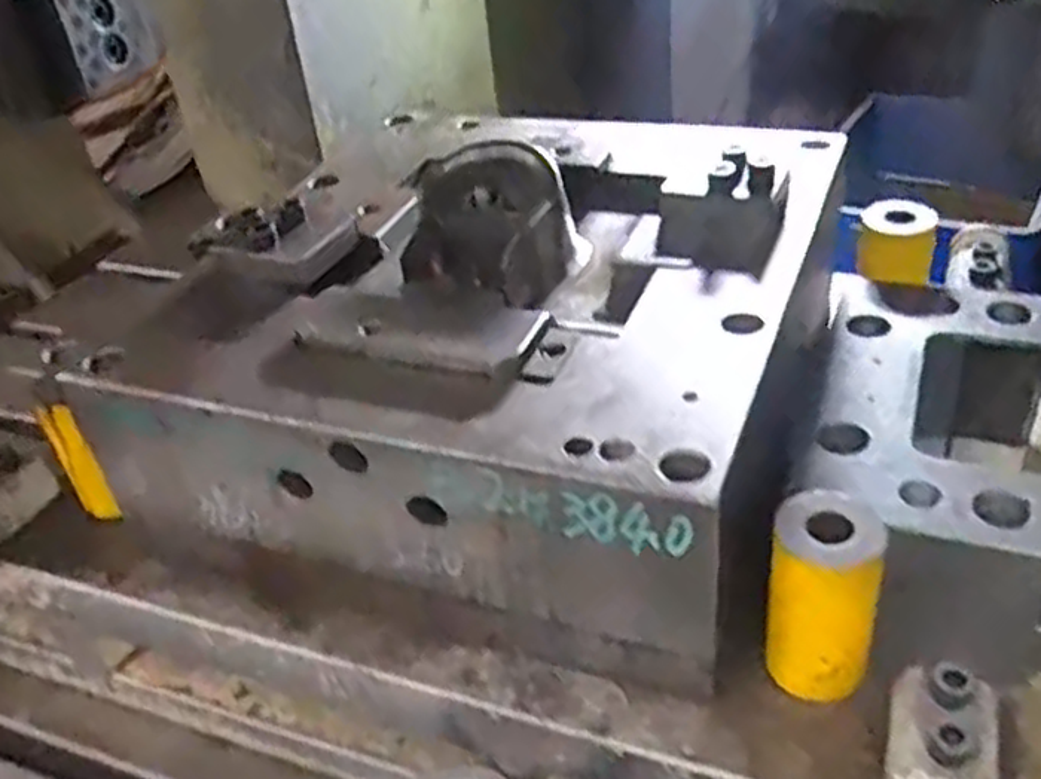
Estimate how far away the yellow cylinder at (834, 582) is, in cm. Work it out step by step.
Endpoints: (835, 490), (808, 701)
Physical size ≈ 10.4 cm
Apparent size = √((835 - 808)² + (701 - 490)²) = 213 px
Focal length ≈ 970 px
Distance = focal length × physical size / apparent size = 970 × 10.4 / 213 = 47.4 cm
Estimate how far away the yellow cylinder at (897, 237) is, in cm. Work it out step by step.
Endpoints: (898, 198), (898, 284)
Physical size ≈ 5.9 cm
Apparent size = 284 - 198 = 86 px
Distance = focal length × physical size / apparent size = 970 × 5.9 / 86 = 66.5 cm
